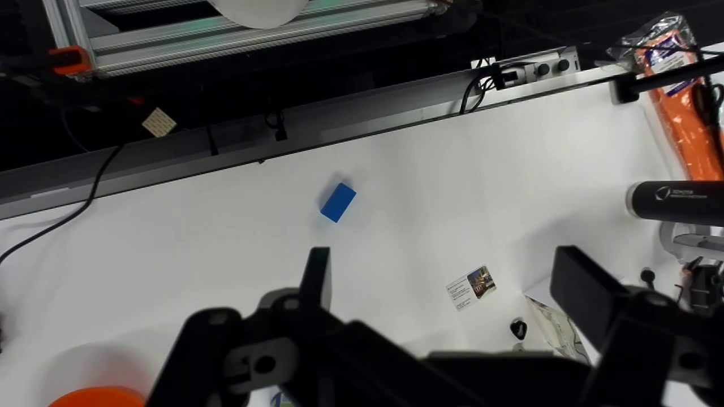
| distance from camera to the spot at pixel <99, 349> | 66cm. |
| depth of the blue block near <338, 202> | 68cm. |
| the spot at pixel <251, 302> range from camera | 69cm. |
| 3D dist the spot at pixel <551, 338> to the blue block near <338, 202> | 46cm. |
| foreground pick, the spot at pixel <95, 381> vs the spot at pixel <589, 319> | The spot at pixel <589, 319>. |
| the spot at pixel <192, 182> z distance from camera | 66cm. |
